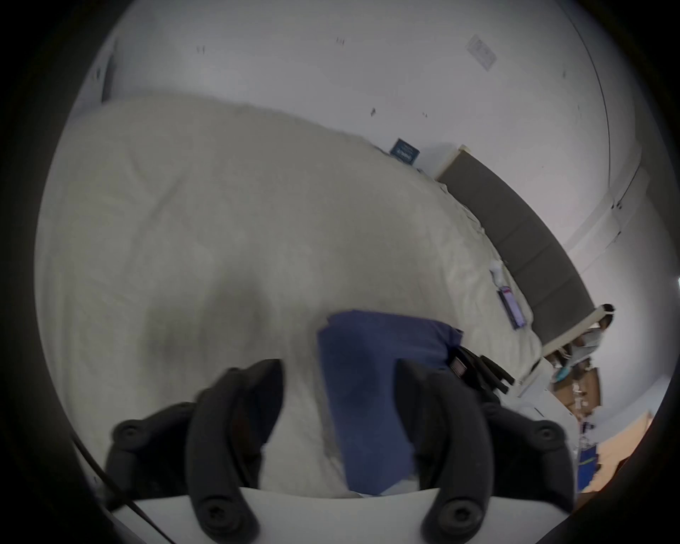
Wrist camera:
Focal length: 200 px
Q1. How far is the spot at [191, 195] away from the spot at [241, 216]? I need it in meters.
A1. 0.082

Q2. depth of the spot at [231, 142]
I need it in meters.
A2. 0.322

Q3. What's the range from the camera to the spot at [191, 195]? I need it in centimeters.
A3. 20.8

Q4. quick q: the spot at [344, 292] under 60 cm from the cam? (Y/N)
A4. Y

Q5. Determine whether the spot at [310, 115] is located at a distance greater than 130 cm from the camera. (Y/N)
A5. N

